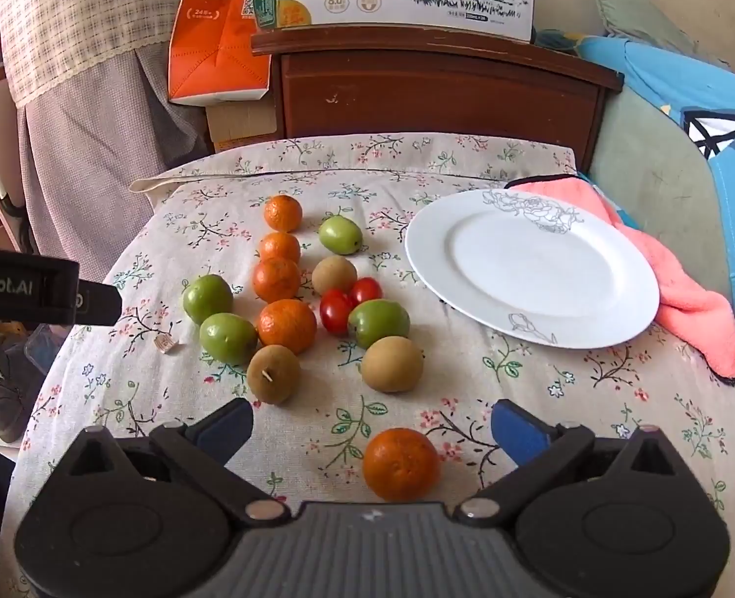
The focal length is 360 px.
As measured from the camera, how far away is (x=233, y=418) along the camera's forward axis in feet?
0.351

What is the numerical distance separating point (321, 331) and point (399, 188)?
21.3 cm

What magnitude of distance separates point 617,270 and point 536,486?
0.839ft

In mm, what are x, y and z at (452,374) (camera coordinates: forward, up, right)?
(189, -40, 46)

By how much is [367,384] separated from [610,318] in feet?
0.538

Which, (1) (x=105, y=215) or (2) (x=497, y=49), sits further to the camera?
(1) (x=105, y=215)

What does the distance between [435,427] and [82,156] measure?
62.2 centimetres

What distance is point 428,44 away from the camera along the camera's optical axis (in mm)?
348

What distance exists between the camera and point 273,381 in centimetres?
16.3

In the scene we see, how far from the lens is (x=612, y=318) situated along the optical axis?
0.200 metres

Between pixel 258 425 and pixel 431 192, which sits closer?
pixel 258 425

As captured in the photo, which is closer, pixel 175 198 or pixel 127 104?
pixel 175 198

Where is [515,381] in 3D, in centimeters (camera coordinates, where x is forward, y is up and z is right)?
(18.3, -4.4, 8.0)

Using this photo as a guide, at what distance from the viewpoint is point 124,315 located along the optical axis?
226 mm

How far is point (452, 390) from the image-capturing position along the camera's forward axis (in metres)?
0.181

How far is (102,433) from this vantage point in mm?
68

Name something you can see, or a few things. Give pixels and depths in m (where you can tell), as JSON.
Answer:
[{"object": "small paper sticker", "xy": [165, 343], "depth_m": 0.206}, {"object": "white plate", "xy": [532, 265], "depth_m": 0.256}, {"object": "pink towel", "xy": [692, 300]}, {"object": "dark wood cabinet", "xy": [436, 93], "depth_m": 0.401}]

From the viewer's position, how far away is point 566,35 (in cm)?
46.9
